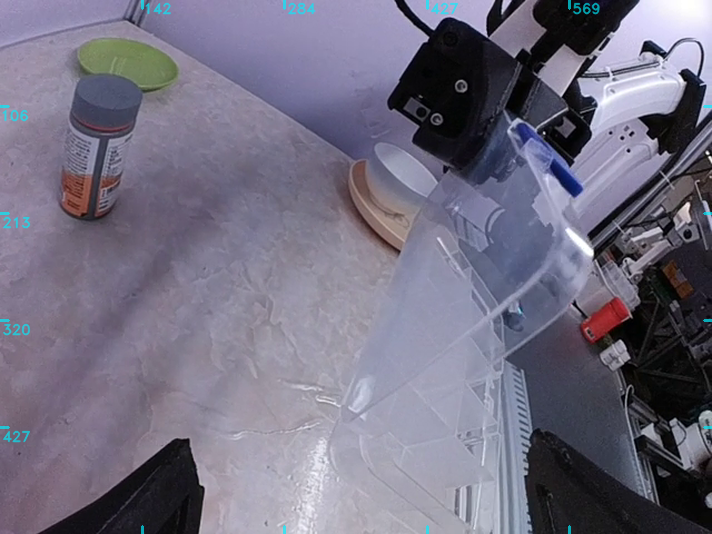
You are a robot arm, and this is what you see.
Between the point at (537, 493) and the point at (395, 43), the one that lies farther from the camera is the point at (395, 43).
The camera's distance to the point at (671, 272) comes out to three hundred four centimetres.
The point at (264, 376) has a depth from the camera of twenty-eight centimetres.
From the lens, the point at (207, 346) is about twenty-seven centimetres away.
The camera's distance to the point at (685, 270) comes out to two hundred ninety-two centimetres.
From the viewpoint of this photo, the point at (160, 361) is twenty-four centimetres away.
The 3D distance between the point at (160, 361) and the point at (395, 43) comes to fifty-eight centimetres.
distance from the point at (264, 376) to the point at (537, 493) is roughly twenty-three centimetres
